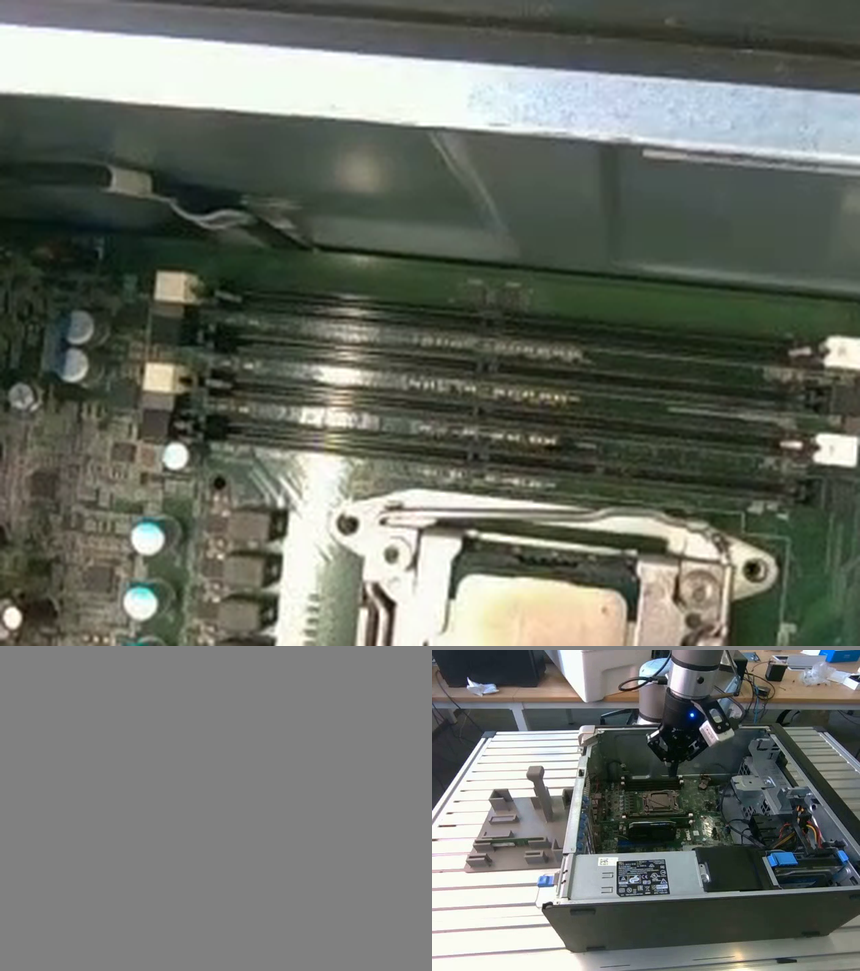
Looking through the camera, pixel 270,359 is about 26.3 cm away.
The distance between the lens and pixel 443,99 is 10.7 cm.
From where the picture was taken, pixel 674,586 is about 23.7 cm away.
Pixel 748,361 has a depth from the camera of 24.3 cm.
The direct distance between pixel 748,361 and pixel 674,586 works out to 5.4 cm.
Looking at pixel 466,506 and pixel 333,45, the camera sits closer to pixel 333,45.
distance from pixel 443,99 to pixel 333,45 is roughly 1.2 cm
